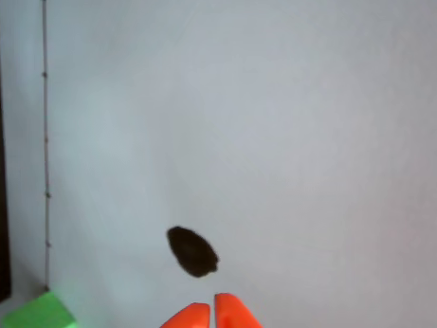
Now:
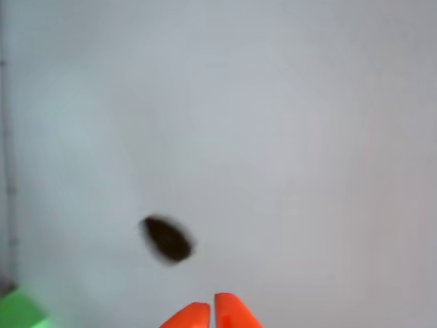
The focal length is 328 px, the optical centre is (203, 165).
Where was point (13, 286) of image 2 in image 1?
[47, 288]
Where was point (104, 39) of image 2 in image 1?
[137, 51]
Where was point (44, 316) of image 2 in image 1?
[72, 319]
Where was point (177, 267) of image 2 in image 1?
[202, 280]
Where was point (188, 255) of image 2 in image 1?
[213, 268]
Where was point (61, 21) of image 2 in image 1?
[98, 34]
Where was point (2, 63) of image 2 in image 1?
[45, 74]
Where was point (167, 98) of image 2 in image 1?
[195, 107]
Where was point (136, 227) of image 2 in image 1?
[162, 235]
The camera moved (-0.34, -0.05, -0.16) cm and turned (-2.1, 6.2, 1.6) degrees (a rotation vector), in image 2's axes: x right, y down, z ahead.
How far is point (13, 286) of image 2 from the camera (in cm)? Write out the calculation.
Same point in image 1: (47, 288)
Lens distortion: small
Without the rotation = (47, 288) rotated by (2.1, -6.2, -1.6) degrees = (7, 286)
Disparity in x = 7 - 13 = -6 px, too small to triangulate
Depth ≈ 20.6 cm
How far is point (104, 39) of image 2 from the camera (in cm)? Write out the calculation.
Same point in image 1: (137, 51)
Lens distortion: small
Without the rotation = (137, 51) rotated by (2.1, -6.2, -1.6) degrees = (94, 36)
Disparity in x = 94 - 104 = -10 px
Pixels from centre = 94 - 203 = -109 px
Depth = (focal length · move right - pixels from centre · move ahead) / disparity = (328 · (-0.34) - (-109) · (-0.16)) / (-10) = (-111.52 - 17.44) / (-10) = -128.96 / (-10) = 12.9 cm
